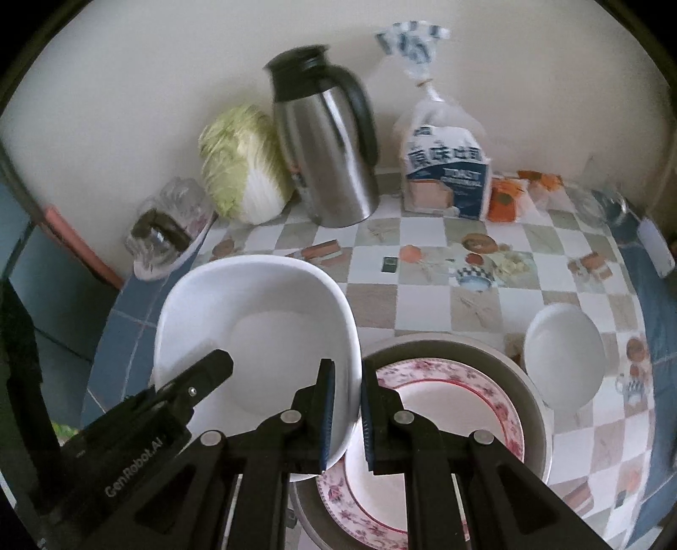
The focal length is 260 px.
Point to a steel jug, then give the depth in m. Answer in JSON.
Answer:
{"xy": [330, 161], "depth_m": 0.312}

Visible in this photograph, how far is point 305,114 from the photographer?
0.258m

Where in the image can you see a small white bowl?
(565, 360)

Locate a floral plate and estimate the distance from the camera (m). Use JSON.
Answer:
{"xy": [457, 406], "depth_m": 0.212}

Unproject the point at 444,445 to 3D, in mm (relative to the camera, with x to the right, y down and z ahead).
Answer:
(32, 46, 67)

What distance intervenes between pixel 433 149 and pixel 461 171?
0.047 m

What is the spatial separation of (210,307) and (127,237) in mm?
520

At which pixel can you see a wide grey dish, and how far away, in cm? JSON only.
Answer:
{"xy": [525, 381], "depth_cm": 17.9}

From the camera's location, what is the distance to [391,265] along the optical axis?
1.125 feet

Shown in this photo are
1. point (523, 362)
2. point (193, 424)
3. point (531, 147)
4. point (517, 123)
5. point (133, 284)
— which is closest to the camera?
point (193, 424)

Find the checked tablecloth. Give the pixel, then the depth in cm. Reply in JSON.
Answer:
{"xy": [474, 305], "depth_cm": 28.8}

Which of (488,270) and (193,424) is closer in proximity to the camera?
(193,424)

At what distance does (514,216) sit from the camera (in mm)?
316

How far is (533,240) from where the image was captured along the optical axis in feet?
1.013

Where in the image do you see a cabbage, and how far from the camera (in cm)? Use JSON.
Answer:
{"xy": [241, 165], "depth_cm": 31.7}

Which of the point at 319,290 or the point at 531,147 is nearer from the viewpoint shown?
the point at 319,290

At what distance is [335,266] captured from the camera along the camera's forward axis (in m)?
0.363

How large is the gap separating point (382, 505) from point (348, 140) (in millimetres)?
410

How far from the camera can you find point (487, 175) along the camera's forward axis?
0.270m

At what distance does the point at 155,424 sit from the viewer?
71mm

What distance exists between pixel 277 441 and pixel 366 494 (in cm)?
18.6

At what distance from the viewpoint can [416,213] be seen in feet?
1.251

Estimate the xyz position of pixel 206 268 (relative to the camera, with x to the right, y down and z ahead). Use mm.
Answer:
(-70, -15, 119)
